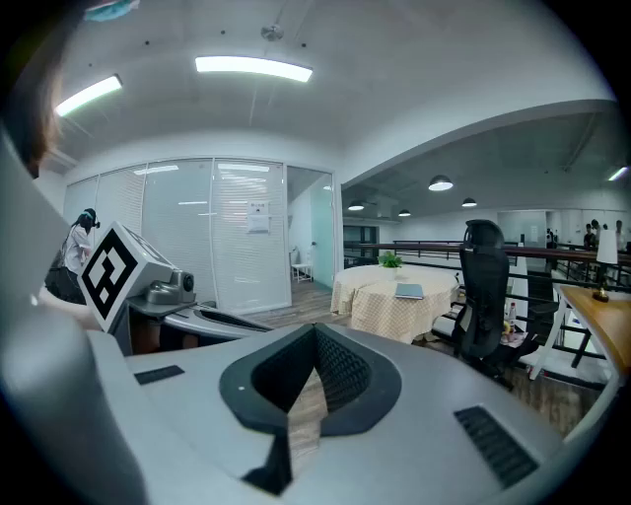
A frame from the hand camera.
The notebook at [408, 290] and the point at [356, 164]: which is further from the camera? The point at [356, 164] is deeper.
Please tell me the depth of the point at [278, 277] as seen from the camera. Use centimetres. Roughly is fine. Maybe 230 cm.
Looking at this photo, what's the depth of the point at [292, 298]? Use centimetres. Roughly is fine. Its depth is about 277 cm.
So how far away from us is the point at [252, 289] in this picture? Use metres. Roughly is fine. Approximately 2.13 m.
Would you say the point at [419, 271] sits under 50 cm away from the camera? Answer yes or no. No
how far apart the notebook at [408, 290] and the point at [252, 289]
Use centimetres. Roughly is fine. Roughly 204 cm in a straight line.
